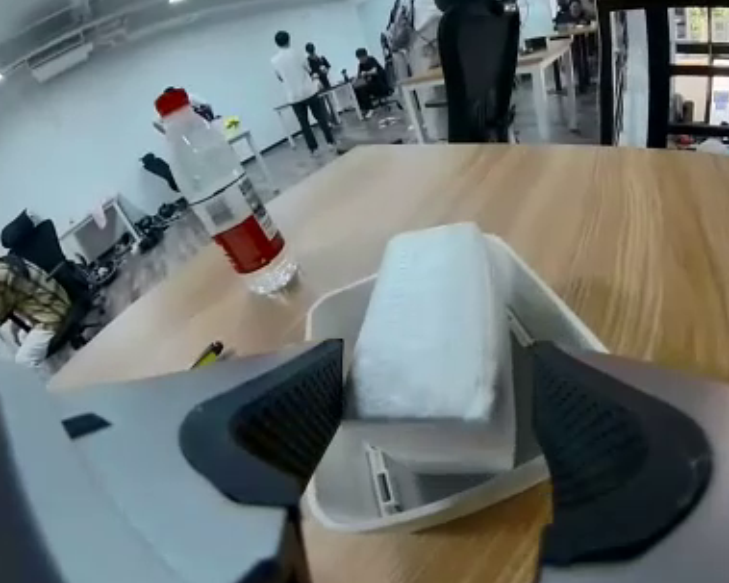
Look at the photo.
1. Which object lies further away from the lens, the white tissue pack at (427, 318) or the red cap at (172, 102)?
red cap
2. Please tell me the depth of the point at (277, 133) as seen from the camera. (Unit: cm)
471.6
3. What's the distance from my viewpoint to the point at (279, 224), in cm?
46.1
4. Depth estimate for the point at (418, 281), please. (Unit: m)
0.113
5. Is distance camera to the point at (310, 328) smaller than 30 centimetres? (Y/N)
Y
